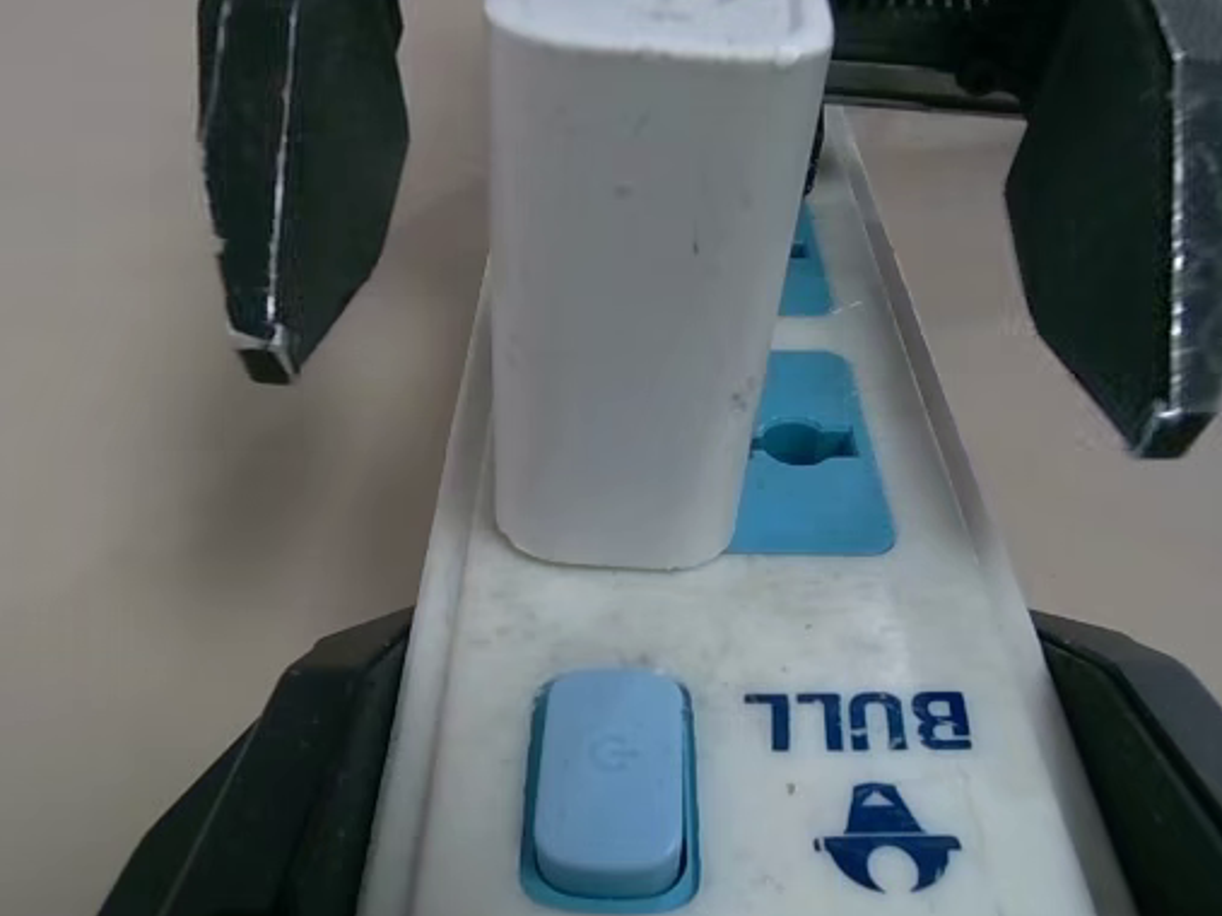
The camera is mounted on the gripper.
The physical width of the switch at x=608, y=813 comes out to 0.4 inches.
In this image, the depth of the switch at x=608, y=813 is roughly 2.8 inches.
